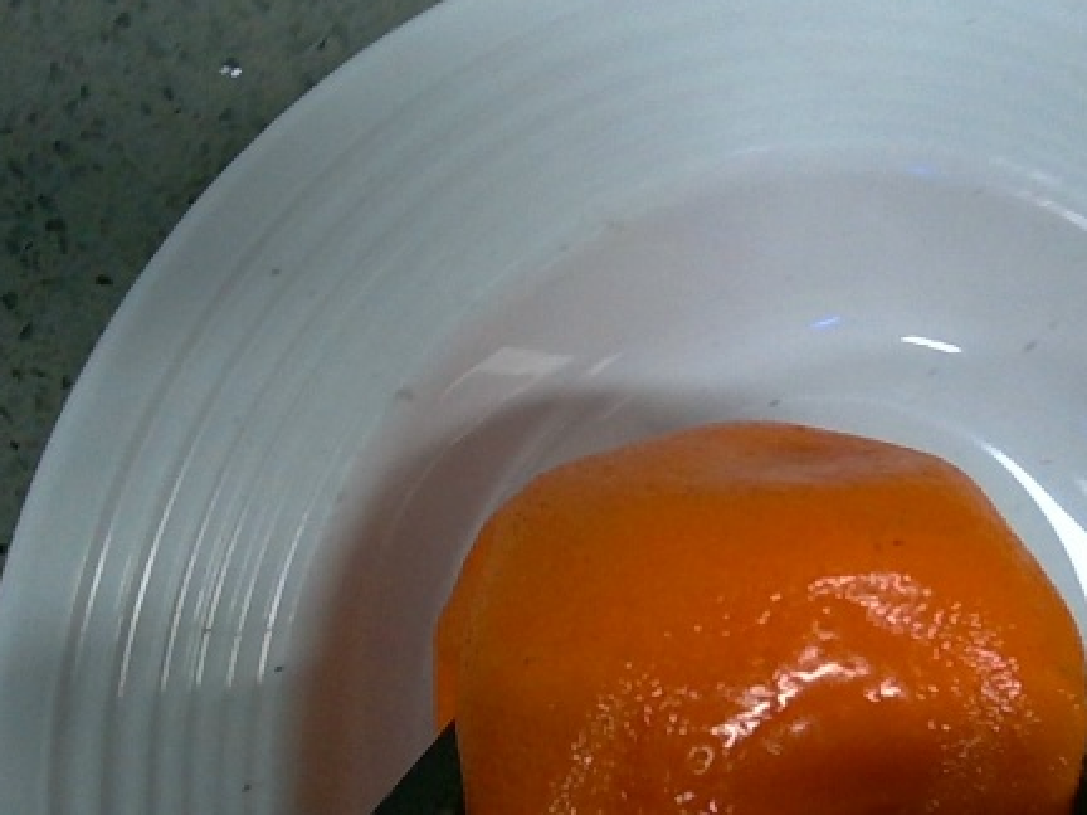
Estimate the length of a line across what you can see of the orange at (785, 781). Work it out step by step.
True span ~ 5.1 cm
Edges: (466, 781), (1075, 781)
Apparent span = 1075 - 466 = 609 px
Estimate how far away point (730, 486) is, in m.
0.085
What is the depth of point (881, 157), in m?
0.139
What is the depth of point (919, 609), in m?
0.079
